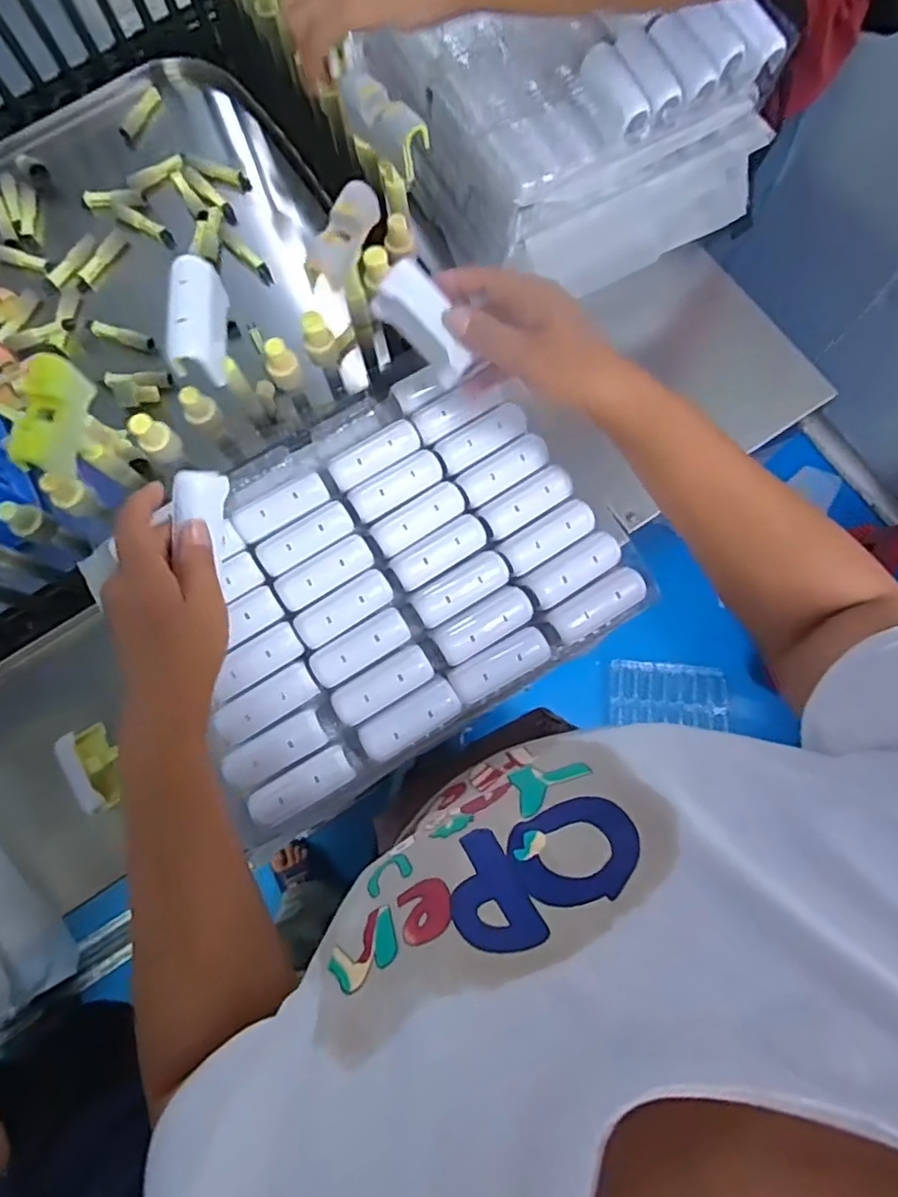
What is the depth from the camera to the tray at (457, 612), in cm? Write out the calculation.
Edges: (221, 775), (602, 515)
Actual size across the line of sight ≈ 36.1 cm
Apparent size = sqrt((602 - 221)^2 + (775 - 515)^2) = 461 px
Focal length ≈ 620 px
Depth = focal length * actual size / apparent size = 620 * 36.1 / 461 = 48.6 cm
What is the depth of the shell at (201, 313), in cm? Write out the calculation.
Edges: (199, 256), (195, 381)
Actual size across the line of sight ≈ 8.6 cm
Apparent size = sqrt((199 - 195)^2 + (381 - 256)^2) = 125 px
Depth = focal length * actual size / apparent size = 620 * 8.6 / 125 = 42.7 cm
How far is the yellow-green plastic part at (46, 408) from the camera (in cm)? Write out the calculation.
Edges: (58, 354), (30, 469)
Actual size across the line of sight ≈ 8.0 cm
Apparent size = sqrt((58 - 30)^2 + (469 - 354)^2) = 118 px
Depth = focal length * actual size / apparent size = 620 * 8.0 / 118 = 42.0 cm
